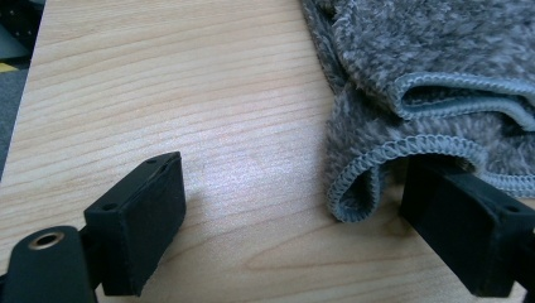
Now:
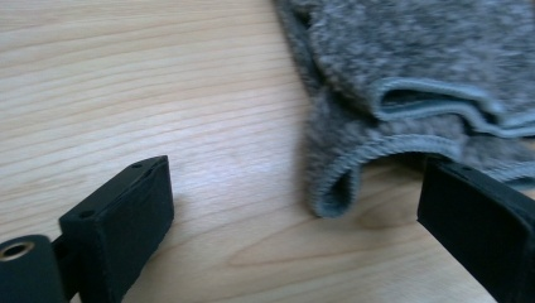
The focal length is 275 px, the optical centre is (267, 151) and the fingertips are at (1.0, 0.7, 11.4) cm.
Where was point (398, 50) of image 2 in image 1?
[428, 42]
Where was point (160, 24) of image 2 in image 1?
[188, 28]
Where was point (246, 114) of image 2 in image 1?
[269, 114]
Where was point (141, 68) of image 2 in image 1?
[169, 72]
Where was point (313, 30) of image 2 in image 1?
[336, 26]
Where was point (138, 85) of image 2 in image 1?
[165, 88]
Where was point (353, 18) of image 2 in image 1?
[382, 10]
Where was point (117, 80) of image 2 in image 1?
[146, 84]
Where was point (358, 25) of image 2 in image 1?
[387, 18]
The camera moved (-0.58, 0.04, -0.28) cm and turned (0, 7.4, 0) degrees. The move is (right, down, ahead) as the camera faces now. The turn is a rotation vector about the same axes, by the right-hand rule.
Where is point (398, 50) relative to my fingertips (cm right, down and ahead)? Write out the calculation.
In image 1: (428, 42)
Lens distortion: small, but there's too little parallax to triangulate reliably
Depth ≈ 10.8 cm
Right of the camera = (x - centre x) * depth / focal length = (398 - 267) * 10.8 / 275 = 5.1 cm
Down from the camera = (y - centre y) * depth / focal length = (50 - 151) * 10.8 / 275 = -4.0 cm
Offset = (right, down, depth) - fingertips = (5.1, -4.0, 10.8) - (1.0, 0.7, 11.4) = (4.1, -4.7, -0.6) cm
Would closing now pinch that exact spot? no
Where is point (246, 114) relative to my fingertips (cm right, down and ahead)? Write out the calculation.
In image 1: (269, 114)
Lens distortion: small
Without the rotation = (269, 114) rotated by (0, -7.4, 0) degrees = (233, 114)
Disparity in x = 233 - 246 = -13 px
Pixels from centre = 233 - 267 = -34 px
Depth = (focal length * move right - pixels from centre * move ahead) / disparity = (275 * (-0.58) - (-34) * (-0.28)) / (-13) = (-159.5 - 9.52) / (-13) = -169.02 / (-13) = 13.0 cm
Right of the camera = (x - centre x) * depth / focal length = (246 - 267) * 13.0 / 275 = -1.0 cm
Down from the camera = (y - centre y) * depth / focal length = (114 - 151) * 13.0 / 275 = -1.7 cm
Offset = (right, down, depth) - fingertips = (-1.0, -1.7, 13.0) - (1.0, 0.7, 11.4) = (-2.0, -2.4, 1.6) cm
Would closing now pinch that exact spot? no
